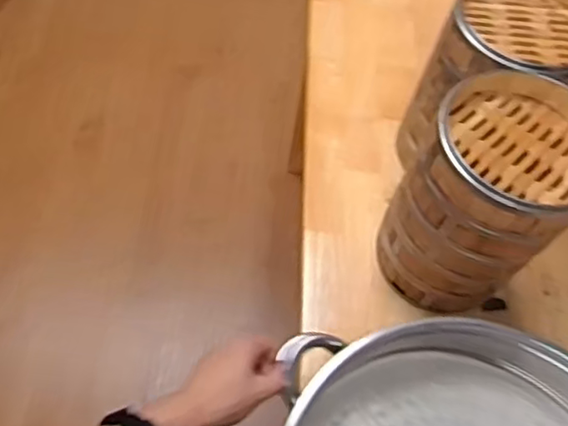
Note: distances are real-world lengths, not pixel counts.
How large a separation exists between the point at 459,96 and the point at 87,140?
1375 millimetres

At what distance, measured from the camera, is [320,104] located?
40.58 inches

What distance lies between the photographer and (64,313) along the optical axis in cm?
157.6

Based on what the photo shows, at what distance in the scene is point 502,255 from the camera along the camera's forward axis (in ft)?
2.34

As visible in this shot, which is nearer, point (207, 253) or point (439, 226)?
point (439, 226)

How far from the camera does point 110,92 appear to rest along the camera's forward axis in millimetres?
1923

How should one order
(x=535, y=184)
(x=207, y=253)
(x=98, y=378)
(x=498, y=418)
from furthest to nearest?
(x=207, y=253) > (x=98, y=378) > (x=535, y=184) > (x=498, y=418)

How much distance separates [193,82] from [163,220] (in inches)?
20.64

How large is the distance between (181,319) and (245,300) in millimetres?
179

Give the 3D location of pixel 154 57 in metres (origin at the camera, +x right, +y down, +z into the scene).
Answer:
(-0.451, -0.541, 2.025)

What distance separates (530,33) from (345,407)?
51.8 centimetres

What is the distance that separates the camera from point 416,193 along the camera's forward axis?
2.409 ft

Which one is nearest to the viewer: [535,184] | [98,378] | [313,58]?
[535,184]

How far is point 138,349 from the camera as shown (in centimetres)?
157.0

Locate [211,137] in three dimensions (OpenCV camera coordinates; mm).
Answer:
(-237, -244, 1910)

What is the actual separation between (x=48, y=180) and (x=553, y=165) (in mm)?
1435

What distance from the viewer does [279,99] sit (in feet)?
6.50

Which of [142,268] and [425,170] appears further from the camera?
[142,268]

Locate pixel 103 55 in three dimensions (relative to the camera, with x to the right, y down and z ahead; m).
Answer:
(-0.626, -0.542, 1.990)

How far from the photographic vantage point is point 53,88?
1.89 metres

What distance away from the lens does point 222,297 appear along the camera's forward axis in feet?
5.43

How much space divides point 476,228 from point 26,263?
130.8 centimetres
